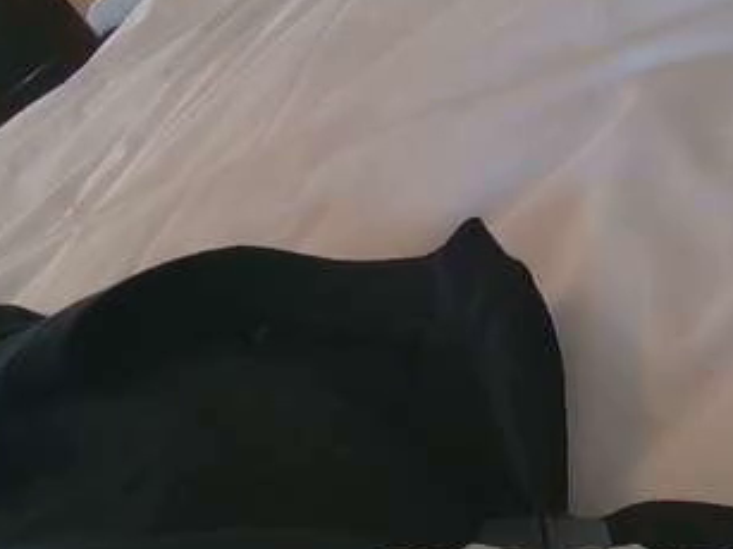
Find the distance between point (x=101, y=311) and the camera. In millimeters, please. 306 mm, roughly.
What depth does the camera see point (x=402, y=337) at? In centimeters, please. Close to 26.6 cm.
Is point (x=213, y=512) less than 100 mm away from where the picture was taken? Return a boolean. false
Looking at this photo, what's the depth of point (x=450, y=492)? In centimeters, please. 21.8 cm.
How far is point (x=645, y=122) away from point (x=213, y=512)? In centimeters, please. Estimated: 18.2 cm.
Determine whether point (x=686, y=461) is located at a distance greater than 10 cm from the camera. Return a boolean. true
